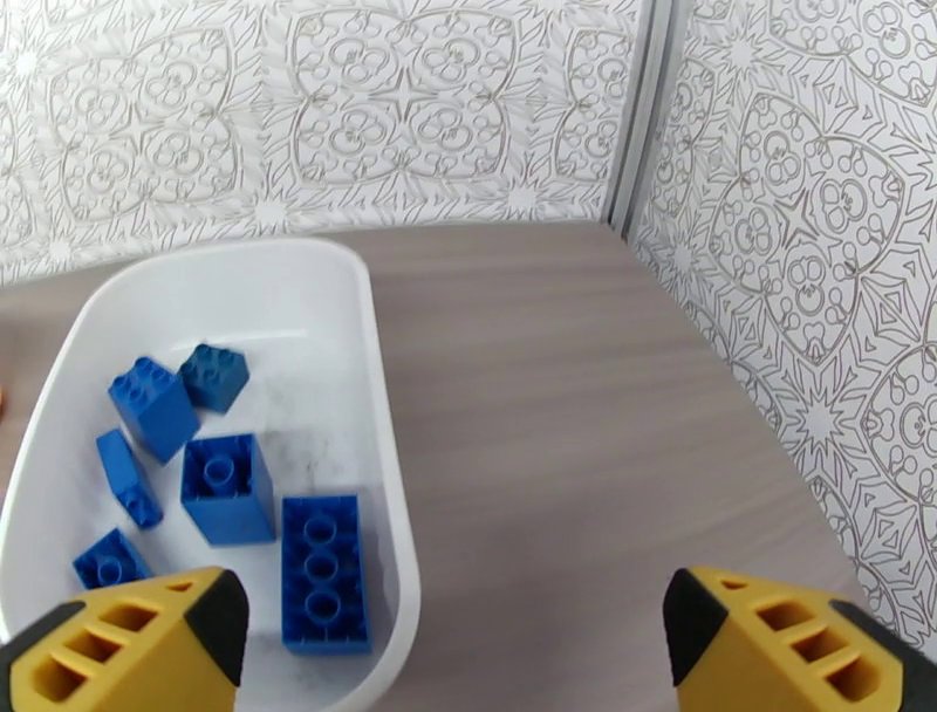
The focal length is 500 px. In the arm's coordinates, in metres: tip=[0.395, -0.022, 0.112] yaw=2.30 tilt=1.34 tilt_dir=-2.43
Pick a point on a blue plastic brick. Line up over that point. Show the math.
Blue plastic brick: pixel (323, 572)
Going straight down, the gripper lands at: (456, 692)
Gap right in the image ≈ -0.050 m
Gap up in the image ≈ 0.040 m
Image right, in the arm's axes = (cos(yaw), sin(yaw)) = (cos(2.30), sin(2.30)) = (-0.666, 0.746)
Image up, in the arm's axes = (-sin(yaw), cos(yaw)) = (-0.746, -0.666)
Move = gap right × image right + gap up × image up = -0.050 × (-0.666, 0.746) + 0.040 × (-0.746, -0.666) = (0.003, -0.064) m
Goal = tip + move = (0.395, -0.022) + (0.003, -0.064) = (0.398, -0.086) m
Distance to move = √(0.003² + (-0.064)²) = 0.064 m
Already lined up (within 0.02 m)? 0.064 ≥ 0.02, so no
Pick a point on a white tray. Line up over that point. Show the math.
White tray: pixel (291, 302)
Going straight down, the gripper lands at: (456, 692)
Gap right in the image ≈ -0.100 m
Gap up in the image ≈ 0.196 m
Image right, in the arm's axes = (cos(yaw), sin(yaw)) = (cos(2.30), sin(2.30)) = (-0.666, 0.746)
Image up, in the arm's axes = (-sin(yaw), cos(yaw)) = (-0.746, -0.666)
Move = gap right × image right + gap up × image up = -0.100 × (-0.666, 0.746) + 0.196 × (-0.746, -0.666) = (-0.080, -0.205) m
Goal = tip + move = (0.395, -0.022) + (-0.080, -0.205) = (0.315, -0.227) m
Distance to move = √((-0.080)² + (-0.205)²) = 0.220 m
Already lined up (within 0.02 m)? 0.220 ≥ 0.02, so no
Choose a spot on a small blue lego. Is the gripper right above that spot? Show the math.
Small blue lego: pixel (124, 473)
Going straight down, the gripper lands at: (456, 692)
Gap right in the image ≈ -0.146 m
Gap up in the image ≈ 0.062 m
Image right, in the arm's axes = (cos(yaw), sin(yaw)) = (cos(2.30), sin(2.30)) = (-0.666, 0.746)
Image up, in the arm's axes = (-sin(yaw), cos(yaw)) = (-0.746, -0.666)
Move = gap right × image right + gap up × image up = -0.146 × (-0.666, 0.746) + 0.062 × (-0.746, -0.666) = (0.051, -0.150) m
Goal = tip + move = (0.395, -0.022) + (0.051, -0.150) = (0.446, -0.172) m
Distance to move = √(0.051² + (-0.150)²) = 0.158 m
Lined up (within 0.02 m)? 0.158 ≥ 0.02, so no
